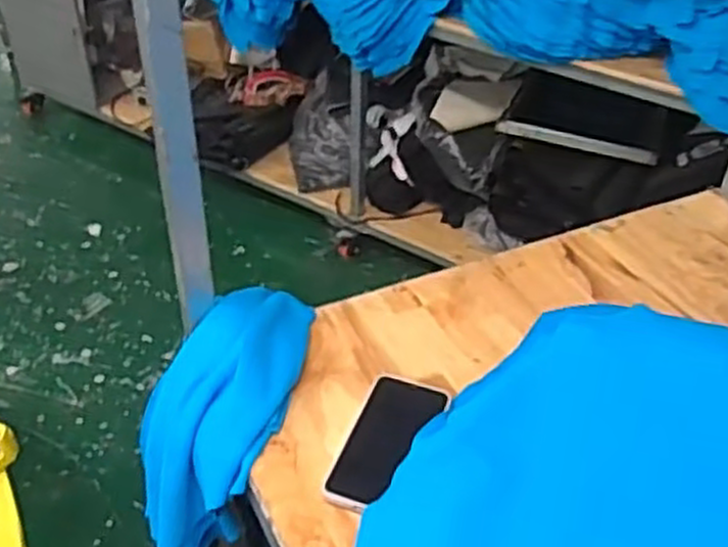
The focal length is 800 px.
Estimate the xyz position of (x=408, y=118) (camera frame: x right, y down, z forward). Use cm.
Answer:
(12.7, -43.9, 228.9)

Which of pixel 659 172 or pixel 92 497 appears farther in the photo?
pixel 659 172

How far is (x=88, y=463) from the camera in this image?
1.704 meters

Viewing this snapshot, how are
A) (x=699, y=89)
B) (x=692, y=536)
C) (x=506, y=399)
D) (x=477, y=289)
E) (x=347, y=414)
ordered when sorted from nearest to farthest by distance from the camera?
1. (x=692, y=536)
2. (x=506, y=399)
3. (x=347, y=414)
4. (x=477, y=289)
5. (x=699, y=89)

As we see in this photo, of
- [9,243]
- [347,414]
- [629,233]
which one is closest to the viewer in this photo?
[347,414]

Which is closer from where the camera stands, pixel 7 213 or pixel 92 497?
pixel 92 497

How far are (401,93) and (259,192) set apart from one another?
1.688ft

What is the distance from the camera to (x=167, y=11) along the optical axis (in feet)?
2.020

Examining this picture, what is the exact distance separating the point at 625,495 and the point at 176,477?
422 mm

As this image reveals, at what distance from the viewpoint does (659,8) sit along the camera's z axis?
1509 mm

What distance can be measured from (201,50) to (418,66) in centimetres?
78.6

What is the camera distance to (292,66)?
2592mm

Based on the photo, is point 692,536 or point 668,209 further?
point 668,209

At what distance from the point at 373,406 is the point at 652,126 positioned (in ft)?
4.971

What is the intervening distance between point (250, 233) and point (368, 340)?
1.634 m

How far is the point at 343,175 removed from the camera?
91.47 inches

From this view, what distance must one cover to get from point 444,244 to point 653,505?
1.618m

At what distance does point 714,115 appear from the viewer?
1496 mm

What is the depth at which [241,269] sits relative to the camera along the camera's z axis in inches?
88.53

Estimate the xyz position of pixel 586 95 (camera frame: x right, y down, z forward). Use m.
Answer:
(0.576, -0.459, 2.088)

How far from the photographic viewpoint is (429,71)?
2353 millimetres

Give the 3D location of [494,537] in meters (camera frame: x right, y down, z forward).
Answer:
(0.097, 0.195, 0.589)

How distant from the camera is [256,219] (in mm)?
2434
